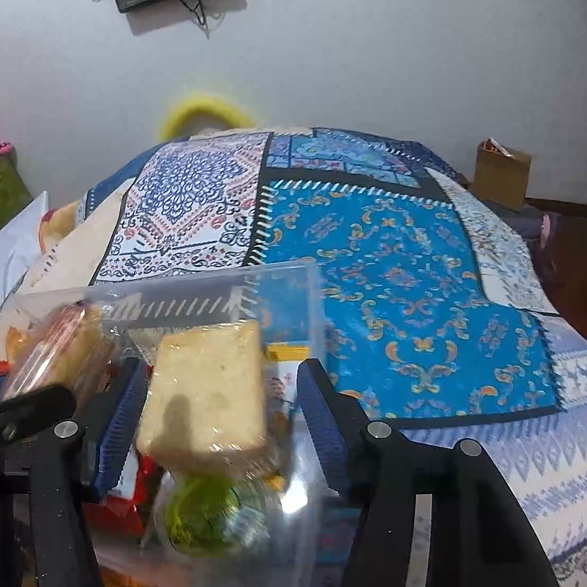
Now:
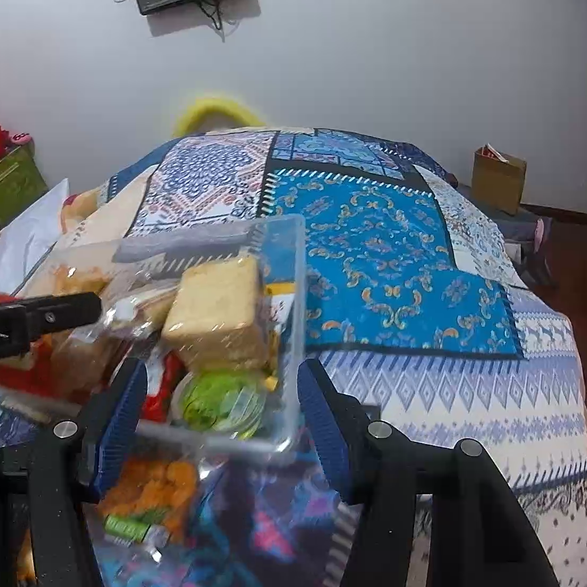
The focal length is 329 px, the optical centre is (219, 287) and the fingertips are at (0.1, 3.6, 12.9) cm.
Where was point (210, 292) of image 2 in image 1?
[198, 381]
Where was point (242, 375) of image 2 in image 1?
[243, 485]
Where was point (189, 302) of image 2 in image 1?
[171, 395]
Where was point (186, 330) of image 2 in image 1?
[170, 445]
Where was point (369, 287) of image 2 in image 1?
[395, 340]
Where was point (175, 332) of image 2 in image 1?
[155, 447]
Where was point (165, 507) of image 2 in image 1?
out of view
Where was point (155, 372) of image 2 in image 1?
[131, 467]
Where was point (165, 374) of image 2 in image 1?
[141, 471]
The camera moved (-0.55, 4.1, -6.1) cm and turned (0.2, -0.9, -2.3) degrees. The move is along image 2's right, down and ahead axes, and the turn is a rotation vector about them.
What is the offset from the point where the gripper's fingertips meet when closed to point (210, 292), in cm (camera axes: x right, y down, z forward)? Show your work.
Same point in image 1: (198, 381)
Lens distortion: small
Corrected for the turn = (198, 381) rotated by (-0.2, 0.9, 2.3) degrees = (199, 381)
Disparity in y = 381 - 292 = 89 px
Pixels from centre = 381 - 287 = 94 px
Depth = (focal length * move down - pixels from centre * move ahead) / disparity = (329 * 4.1 - 94 * (-6.1)) / 89 = (1348.9 - (-573.4)) / 89 = 1922.3 / 89 = 21.6 cm
Right of the camera = (x - centre x) * depth / focal length = (210 - 219) * 21.6 / 329 = -0.6 cm
Down from the camera = (y - centre y) * depth / focal length = (292 - 287) * 21.6 / 329 = 0.3 cm
From the fingertips = (right, down, depth) - fingertips = (-0.6, 0.3, 21.6) - (0.1, 3.6, 12.9) = (-0.7, -3.3, 8.7) cm
Would the fingertips close on that exact spot? no
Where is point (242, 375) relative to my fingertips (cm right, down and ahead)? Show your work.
Same point in image 1: (243, 485)
Lens distortion: too large to triangulate
Depth by eye ~ 19.6 cm
Right of the camera ~ 1.4 cm
Down from the camera ~ 5.4 cm
From the fingertips = (right, down, depth) - fingertips = (1.4, 5.4, 19.6) - (0.1, 3.6, 12.9) = (1.3, 1.8, 6.7) cm
Would the fingertips close on that exact spot? no
